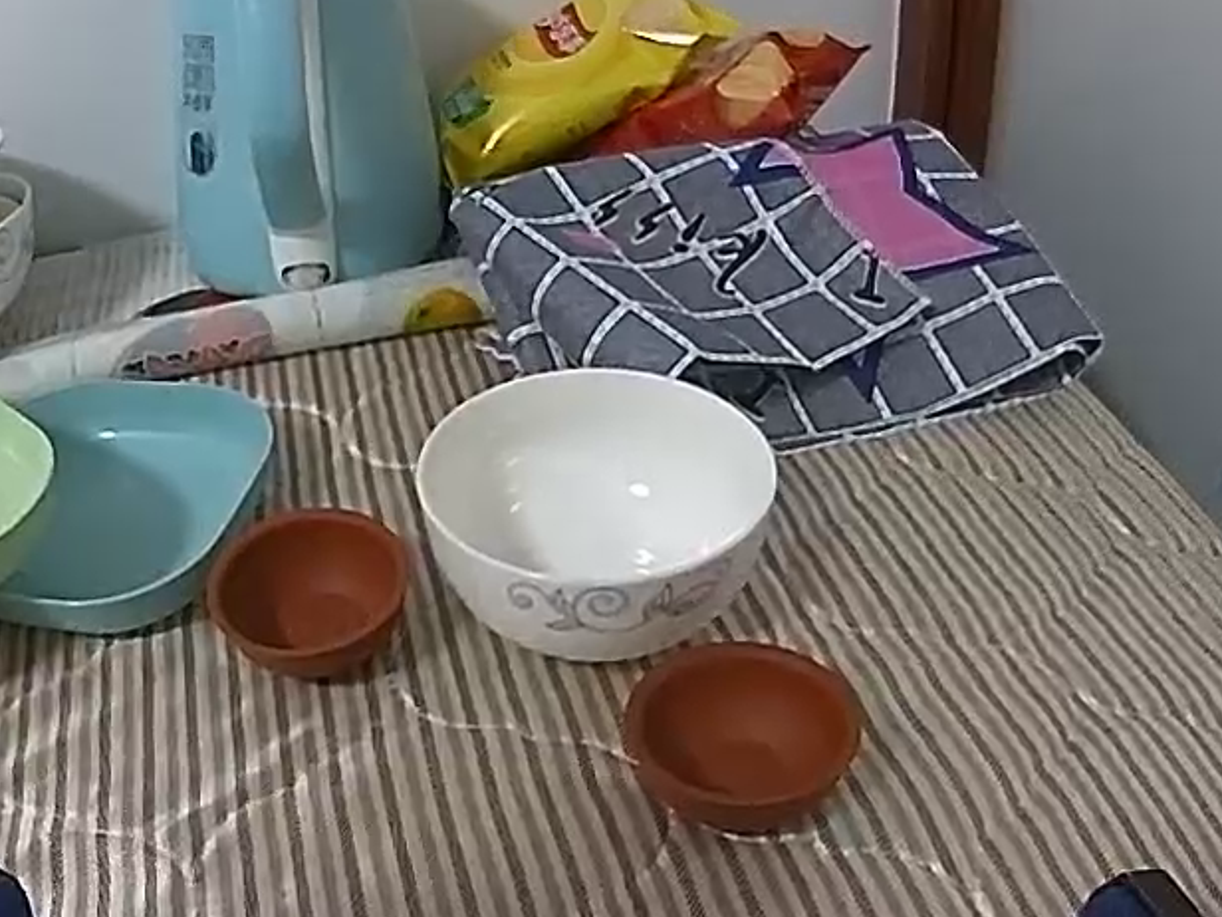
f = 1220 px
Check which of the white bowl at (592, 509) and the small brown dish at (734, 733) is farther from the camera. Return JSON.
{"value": "white bowl"}
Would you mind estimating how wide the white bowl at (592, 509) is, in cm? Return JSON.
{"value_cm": 11.6}
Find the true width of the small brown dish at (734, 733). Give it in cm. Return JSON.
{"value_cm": 7.3}
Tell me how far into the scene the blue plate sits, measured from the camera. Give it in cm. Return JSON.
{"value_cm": 51.1}
